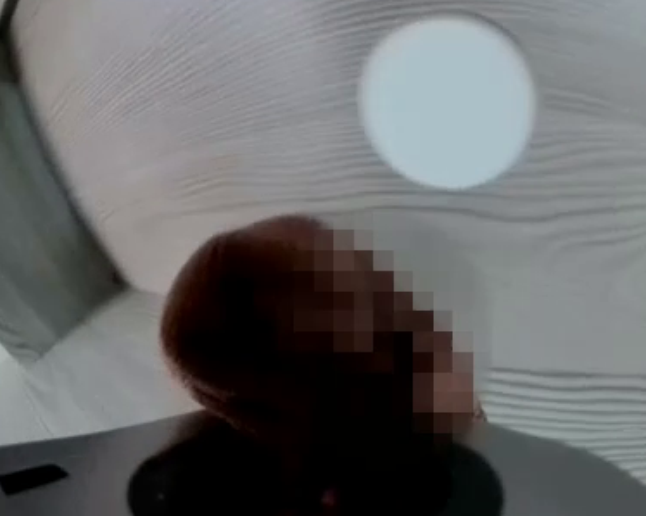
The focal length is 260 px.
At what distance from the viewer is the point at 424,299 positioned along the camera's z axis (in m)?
0.116

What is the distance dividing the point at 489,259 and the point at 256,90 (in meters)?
0.097

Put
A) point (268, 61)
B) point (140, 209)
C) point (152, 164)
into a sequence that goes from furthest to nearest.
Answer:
1. point (140, 209)
2. point (152, 164)
3. point (268, 61)

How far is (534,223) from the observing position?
7.0 cm

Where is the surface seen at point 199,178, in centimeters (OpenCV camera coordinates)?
(-5.4, -3.6, 10.7)

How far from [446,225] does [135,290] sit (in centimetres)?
25.6

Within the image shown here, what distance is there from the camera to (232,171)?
0.099 m

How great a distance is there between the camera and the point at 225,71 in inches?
2.94

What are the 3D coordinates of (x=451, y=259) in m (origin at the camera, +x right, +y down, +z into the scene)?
(0.046, 0.000, 0.088)

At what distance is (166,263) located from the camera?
161mm

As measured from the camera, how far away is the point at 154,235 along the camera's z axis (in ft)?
0.482

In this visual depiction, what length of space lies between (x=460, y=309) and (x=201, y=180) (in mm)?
124

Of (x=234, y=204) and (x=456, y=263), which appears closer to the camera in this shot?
(x=456, y=263)

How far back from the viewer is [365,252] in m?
0.112

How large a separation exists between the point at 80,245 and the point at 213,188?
217 millimetres

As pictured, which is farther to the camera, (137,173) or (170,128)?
(137,173)

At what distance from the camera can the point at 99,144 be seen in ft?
0.381

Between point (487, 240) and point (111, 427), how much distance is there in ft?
0.670

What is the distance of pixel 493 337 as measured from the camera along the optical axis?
100mm

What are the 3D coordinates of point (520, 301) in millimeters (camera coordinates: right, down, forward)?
(76, 16, 86)

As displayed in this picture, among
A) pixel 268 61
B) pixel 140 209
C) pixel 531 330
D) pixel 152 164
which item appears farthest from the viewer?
pixel 140 209

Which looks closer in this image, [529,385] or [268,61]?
[268,61]

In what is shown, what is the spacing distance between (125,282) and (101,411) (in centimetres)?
14.1
